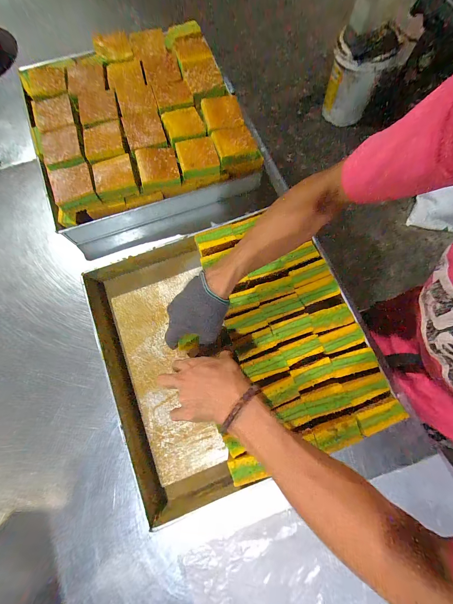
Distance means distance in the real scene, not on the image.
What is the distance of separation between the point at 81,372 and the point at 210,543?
1.264 ft

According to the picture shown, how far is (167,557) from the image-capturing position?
401mm

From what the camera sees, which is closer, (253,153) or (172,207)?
(253,153)

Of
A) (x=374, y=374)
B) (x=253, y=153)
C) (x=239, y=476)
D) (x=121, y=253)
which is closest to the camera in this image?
(x=239, y=476)

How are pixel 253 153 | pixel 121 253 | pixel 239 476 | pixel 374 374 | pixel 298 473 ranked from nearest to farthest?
1. pixel 298 473
2. pixel 239 476
3. pixel 374 374
4. pixel 253 153
5. pixel 121 253

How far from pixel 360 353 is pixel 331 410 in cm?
10.8

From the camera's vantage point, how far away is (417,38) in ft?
0.98

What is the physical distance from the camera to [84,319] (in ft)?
1.60

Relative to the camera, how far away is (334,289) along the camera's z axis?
435 mm

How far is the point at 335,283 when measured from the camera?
0.44m

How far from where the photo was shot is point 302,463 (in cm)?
23.9

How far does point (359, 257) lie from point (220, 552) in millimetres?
582

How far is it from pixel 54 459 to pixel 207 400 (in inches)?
14.78

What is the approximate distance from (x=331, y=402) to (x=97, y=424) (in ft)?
1.43

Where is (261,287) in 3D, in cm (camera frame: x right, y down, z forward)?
(6.4, -2.8, 43.5)

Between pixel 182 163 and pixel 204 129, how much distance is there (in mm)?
95

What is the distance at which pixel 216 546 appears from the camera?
0.40 metres

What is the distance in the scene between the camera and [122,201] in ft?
1.50

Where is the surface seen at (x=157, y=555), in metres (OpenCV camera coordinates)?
(-0.119, 0.433, 0.403)

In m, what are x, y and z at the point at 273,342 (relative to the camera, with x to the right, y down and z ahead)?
(0.083, 0.072, 0.414)

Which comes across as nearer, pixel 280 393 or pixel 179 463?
pixel 280 393

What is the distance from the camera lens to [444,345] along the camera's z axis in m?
0.29

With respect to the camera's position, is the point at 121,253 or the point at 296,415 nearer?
the point at 296,415
